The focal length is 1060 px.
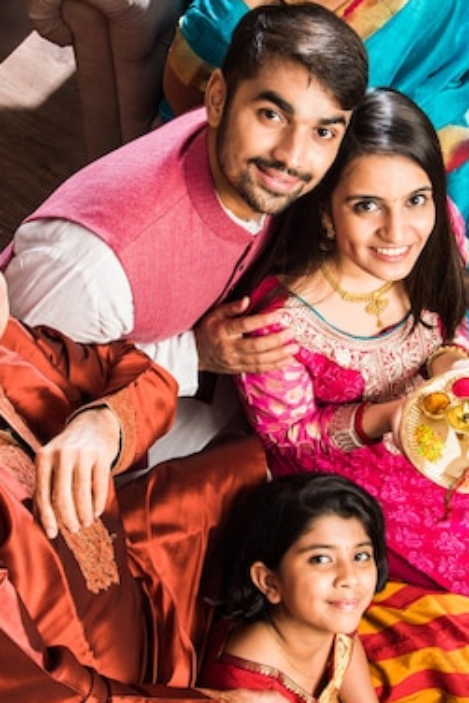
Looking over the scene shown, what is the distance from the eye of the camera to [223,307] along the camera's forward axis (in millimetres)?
1894

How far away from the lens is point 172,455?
6.62 feet

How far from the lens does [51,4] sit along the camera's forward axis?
2.09 m

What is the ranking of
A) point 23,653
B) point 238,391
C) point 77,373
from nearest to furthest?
point 23,653 → point 77,373 → point 238,391

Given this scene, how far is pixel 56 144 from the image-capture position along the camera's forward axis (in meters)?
2.97

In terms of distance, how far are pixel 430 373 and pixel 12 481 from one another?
0.87 metres

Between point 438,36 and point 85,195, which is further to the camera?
point 438,36

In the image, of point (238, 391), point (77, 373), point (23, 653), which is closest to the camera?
point (23, 653)

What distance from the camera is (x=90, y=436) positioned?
1499 mm

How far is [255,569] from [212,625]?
0.49ft

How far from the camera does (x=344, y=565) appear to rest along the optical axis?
5.61 feet

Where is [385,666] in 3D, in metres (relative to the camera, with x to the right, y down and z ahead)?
(0.27, 0.57, 1.94)

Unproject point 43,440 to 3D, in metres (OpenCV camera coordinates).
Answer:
(-0.29, 0.13, 1.59)

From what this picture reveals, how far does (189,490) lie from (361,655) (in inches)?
16.9

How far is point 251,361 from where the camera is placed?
1.84 metres

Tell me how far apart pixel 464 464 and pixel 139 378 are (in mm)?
571

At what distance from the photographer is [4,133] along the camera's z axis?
300 cm

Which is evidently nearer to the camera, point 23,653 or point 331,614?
point 23,653

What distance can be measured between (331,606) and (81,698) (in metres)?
0.48

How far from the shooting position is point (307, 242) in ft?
6.13

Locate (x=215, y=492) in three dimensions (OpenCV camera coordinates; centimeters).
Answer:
(-3, 24, 182)

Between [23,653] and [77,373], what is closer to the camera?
[23,653]

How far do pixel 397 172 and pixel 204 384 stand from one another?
0.64m
